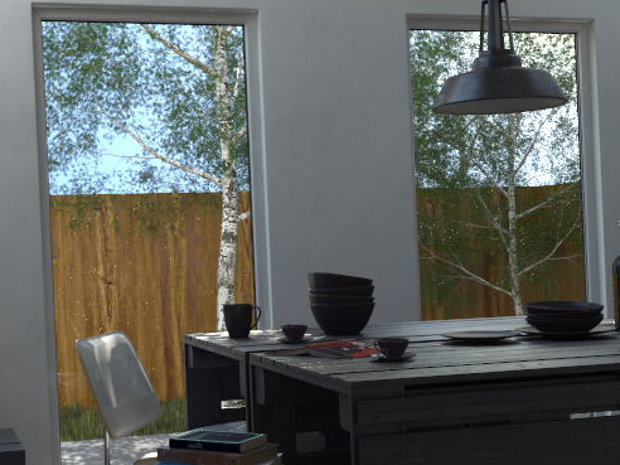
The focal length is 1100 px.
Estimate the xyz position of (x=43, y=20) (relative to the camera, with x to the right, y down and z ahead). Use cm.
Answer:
(-111, -89, 457)

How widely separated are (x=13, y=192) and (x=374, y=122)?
64.2 inches

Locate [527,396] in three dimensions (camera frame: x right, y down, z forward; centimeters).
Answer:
(49, 37, 255)

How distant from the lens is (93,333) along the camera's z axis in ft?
15.1

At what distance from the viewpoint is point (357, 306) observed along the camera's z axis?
3.65m

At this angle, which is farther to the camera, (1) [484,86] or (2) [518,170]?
(2) [518,170]

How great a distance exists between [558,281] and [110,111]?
2274mm

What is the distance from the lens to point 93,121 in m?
4.63

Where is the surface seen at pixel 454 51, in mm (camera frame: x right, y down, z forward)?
(669, -842, 5202)

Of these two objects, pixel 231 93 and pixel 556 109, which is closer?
pixel 231 93

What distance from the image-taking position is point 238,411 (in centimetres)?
395

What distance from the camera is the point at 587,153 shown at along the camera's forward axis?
5413 mm

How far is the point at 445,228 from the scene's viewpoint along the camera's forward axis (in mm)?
5166

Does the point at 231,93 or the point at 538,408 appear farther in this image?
the point at 231,93

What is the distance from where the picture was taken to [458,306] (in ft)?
17.0

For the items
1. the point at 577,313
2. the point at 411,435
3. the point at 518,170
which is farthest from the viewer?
the point at 518,170

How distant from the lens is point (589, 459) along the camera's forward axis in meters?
2.60

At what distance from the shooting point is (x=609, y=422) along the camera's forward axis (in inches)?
103

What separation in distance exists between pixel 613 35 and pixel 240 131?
1909mm

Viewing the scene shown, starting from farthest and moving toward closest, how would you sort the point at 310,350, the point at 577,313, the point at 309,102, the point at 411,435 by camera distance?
the point at 309,102
the point at 577,313
the point at 310,350
the point at 411,435

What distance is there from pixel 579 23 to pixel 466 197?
1033mm

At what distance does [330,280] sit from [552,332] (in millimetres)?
731

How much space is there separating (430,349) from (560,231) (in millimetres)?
2455
